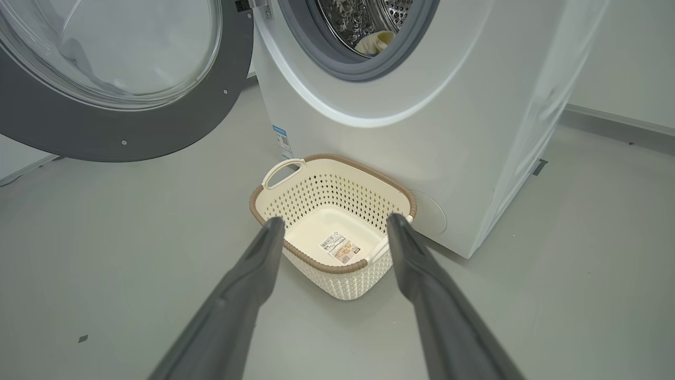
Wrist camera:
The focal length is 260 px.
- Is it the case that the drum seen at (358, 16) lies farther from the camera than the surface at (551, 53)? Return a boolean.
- true
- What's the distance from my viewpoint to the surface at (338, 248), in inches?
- 22.1 in
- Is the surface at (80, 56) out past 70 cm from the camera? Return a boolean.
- false
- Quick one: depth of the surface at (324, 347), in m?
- 0.425 m
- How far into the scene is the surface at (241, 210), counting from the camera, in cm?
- 69.6 cm
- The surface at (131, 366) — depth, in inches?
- 16.9 in
